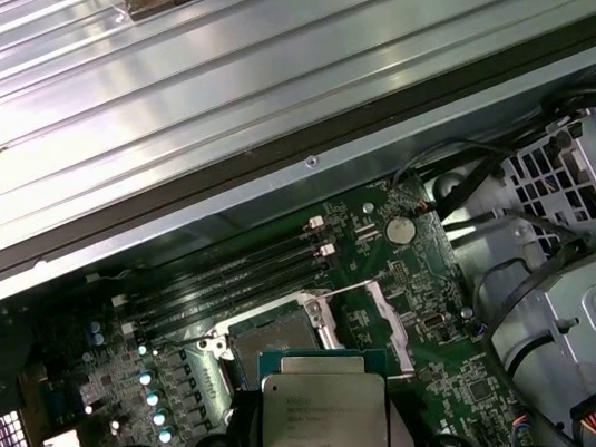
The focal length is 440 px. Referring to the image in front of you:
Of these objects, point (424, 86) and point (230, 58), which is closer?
point (424, 86)

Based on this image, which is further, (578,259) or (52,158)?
(52,158)

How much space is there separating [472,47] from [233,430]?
34.7cm

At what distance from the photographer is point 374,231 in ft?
1.049

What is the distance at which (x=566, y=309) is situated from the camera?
0.759ft

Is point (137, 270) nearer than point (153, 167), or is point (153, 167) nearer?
point (137, 270)

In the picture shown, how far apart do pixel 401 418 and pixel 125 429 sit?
252 millimetres

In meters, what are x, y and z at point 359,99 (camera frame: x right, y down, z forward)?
(0.049, -0.099, 0.353)

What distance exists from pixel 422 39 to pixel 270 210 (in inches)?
7.83

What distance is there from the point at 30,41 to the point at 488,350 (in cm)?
43.6

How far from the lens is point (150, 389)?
0.310 meters

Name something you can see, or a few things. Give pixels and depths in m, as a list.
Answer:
- cpu [319,420]: 0.144 m
- case wall [310,174]: 0.175 m

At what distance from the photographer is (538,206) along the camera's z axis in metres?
0.306

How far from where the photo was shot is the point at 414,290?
0.315 metres

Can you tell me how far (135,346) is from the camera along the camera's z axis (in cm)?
30.3

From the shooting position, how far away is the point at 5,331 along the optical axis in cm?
25.0

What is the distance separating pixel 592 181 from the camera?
244 millimetres

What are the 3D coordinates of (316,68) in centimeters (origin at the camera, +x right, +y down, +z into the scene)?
(1.5, -12.7, 35.9)
